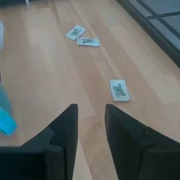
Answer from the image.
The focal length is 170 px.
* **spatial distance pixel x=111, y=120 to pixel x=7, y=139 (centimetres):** 25.6
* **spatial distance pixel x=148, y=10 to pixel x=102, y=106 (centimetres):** 257.6
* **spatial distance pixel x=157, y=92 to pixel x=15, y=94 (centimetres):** 29.9
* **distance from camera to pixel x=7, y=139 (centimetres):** 28.5
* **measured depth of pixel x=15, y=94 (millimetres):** 342
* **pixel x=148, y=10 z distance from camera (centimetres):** 249.9
